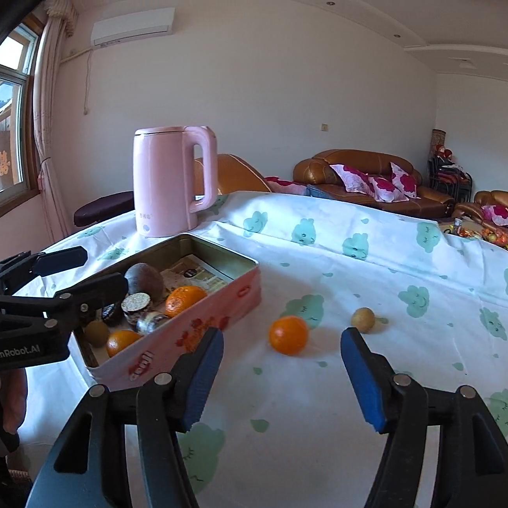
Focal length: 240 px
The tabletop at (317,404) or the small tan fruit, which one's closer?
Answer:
The tabletop is closest.
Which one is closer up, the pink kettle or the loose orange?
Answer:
The loose orange is closer.
